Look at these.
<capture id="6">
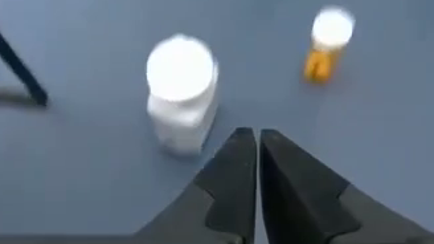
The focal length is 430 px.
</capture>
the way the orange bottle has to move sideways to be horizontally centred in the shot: left.
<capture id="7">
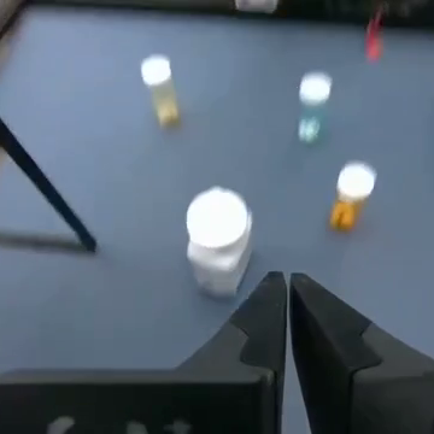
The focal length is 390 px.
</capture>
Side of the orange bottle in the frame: right.
